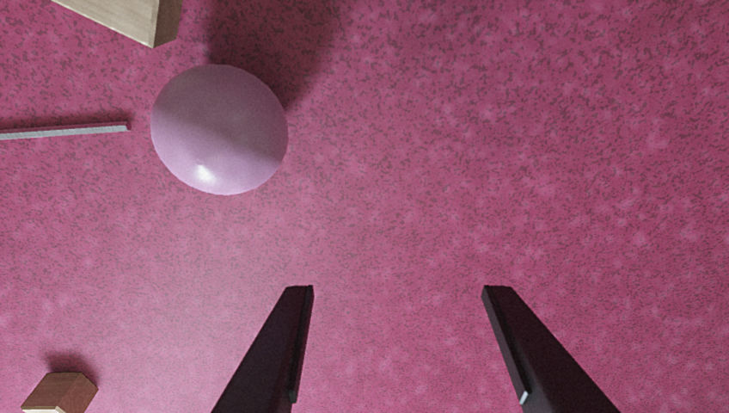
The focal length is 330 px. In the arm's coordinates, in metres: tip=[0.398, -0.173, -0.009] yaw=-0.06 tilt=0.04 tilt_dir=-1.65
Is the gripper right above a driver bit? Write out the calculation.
Driver bit: at (65, 130)
Going straight down, the gripper lands at: (389, 204)
Gap right in the picture ≈ -0.121 m
Gap up in the picture ≈ 0.036 m
Picture right, in the arm's axes = (cos(yaw), sin(yaw)) = (cos(-0.06), sin(-0.06)) = (0.998, -0.060)
Picture up, in the arm's axes = (-sin(yaw), cos(yaw)) = (0.060, 0.998)
Move = gap right * picture right + gap up * picture up = -0.121 * (0.998, -0.060) + 0.036 * (0.060, 0.998) = (-0.119, 0.043) m
Goal = tip + move = (0.398, -0.173) + (-0.119, 0.043) = (0.279, -0.130) m
Length of the move = sqrt((-0.119)^2 + 0.043^2) = 0.127 m
Lined up (within 0.02 m)? 0.127 >= 0.02, so no
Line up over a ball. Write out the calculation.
Ball: at (219, 129)
Going straight down, the gripper lands at: (389, 204)
Gap right in the picture ≈ -0.049 m
Gap up in the picture ≈ 0.050 m
Picture right, in the arm's axes = (cos(yaw), sin(yaw)) = (cos(-0.06), sin(-0.06)) = (0.998, -0.060)
Picture up, in the arm's axes = (-sin(yaw), cos(yaw)) = (0.060, 0.998)
Move = gap right * picture right + gap up * picture up = -0.049 * (0.998, -0.060) + 0.050 * (0.060, 0.998) = (-0.046, 0.053) m
Goal = tip + move = (0.398, -0.173) + (-0.046, 0.053) = (0.352, -0.120) m
Length of the move = sqrt((-0.046)^2 + 0.053^2) = 0.070 m
Lined up before moving (within 0.02 m)? 0.070 >= 0.02, so no
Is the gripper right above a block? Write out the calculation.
Block: at (61, 393)
Going straight down, the gripper lands at: (389, 204)
Gap right in the picture ≈ -0.211 m
Gap up in the picture ≈ -0.142 m
Picture right, in the arm's axes = (cos(yaw), sin(yaw)) = (cos(-0.06), sin(-0.06)) = (0.998, -0.060)
Picture up, in the arm's axes = (-sin(yaw), cos(yaw)) = (0.060, 0.998)
Move = gap right * picture right + gap up * picture up = -0.211 * (0.998, -0.060) + (-0.142) * (0.060, 0.998) = (-0.219, -0.129) m
Goal = tip + move = (0.398, -0.173) + (-0.219, -0.129) = (0.179, -0.302) m
Length of the move = sqrt((-0.219)^2 + (-0.129)^2) = 0.254 m
Lined up (within 0.02 m)? 0.254 >= 0.02, so no
